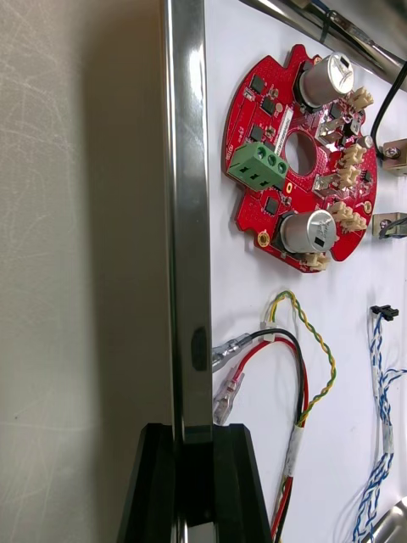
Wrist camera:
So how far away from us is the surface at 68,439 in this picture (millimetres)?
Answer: 119 mm
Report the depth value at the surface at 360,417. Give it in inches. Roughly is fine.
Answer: 10 in
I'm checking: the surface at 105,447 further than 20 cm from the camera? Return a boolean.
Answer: false
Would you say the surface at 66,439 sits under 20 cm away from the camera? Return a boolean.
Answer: true
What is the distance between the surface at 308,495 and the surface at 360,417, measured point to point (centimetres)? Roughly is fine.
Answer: 7 cm
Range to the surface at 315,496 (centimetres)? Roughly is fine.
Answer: 22 cm
